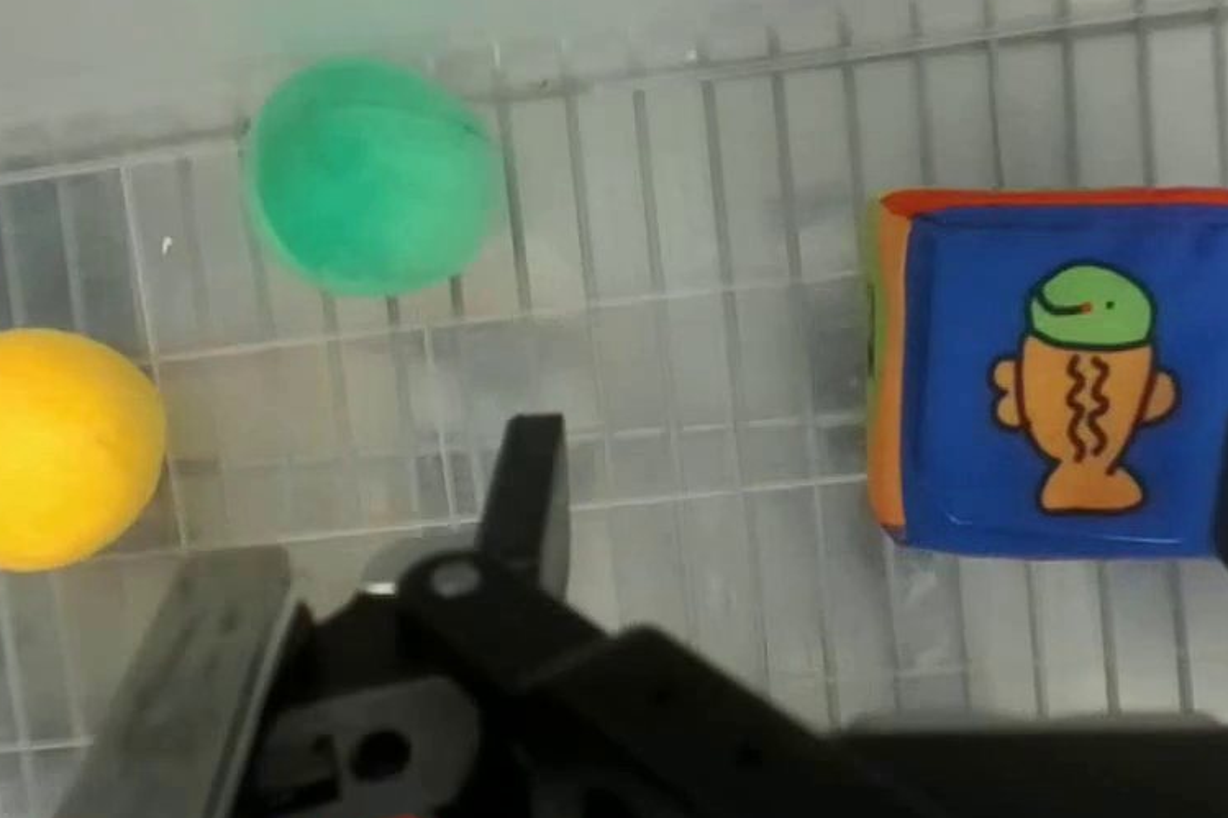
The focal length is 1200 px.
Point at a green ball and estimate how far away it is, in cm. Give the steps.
Location: (374, 158)
Edges: (263, 108), (476, 250)
Size in pixels = √((476 - 263)² + (250 - 108)²) = 256 px
Physical size ≈ 6.4 cm
Distance from the camera = focal length × physical size / size in pixels = 1200 × 6.4 / 256 = 30.0 cm
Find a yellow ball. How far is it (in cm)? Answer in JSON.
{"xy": [31, 423], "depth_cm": 31.1}
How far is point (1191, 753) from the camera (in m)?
0.10
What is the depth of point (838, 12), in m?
0.34
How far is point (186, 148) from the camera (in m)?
0.36
